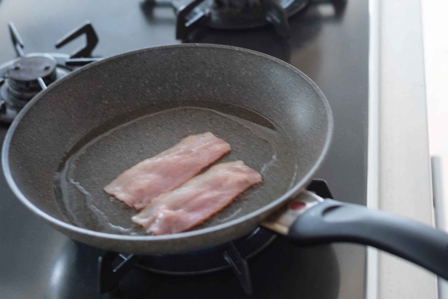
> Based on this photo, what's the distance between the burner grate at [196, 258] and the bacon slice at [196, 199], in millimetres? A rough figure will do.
Approx. 47 millimeters
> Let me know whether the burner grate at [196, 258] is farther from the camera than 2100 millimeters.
Nope
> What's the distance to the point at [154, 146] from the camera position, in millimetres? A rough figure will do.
Approx. 1061 millimeters
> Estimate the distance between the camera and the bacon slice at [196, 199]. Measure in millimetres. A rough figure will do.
Approx. 984 millimeters
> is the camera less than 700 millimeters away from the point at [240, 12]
Nope
